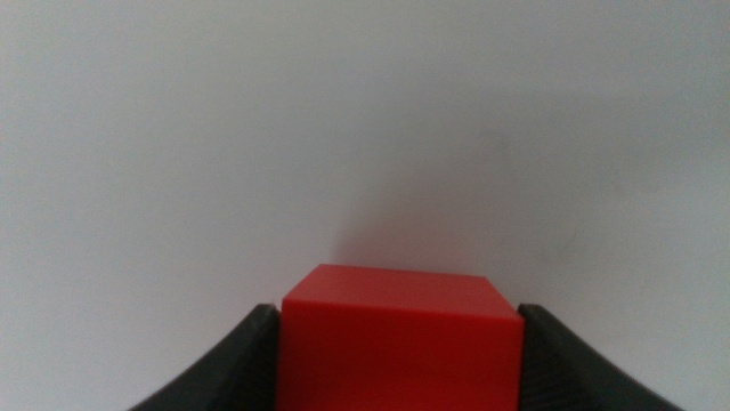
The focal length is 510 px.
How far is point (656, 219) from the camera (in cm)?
16.1
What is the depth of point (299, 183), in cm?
16.8
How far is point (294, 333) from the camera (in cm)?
10.6
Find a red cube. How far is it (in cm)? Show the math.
Pixel: (402, 338)
Edge pixels: (280, 337), (521, 337)
Size in the image = 521 - 280 = 241 px
Real size ≈ 5.0 cm
Depth = focal length · real size / size in the image = 510 · 5.0 / 241 = 10.6 cm
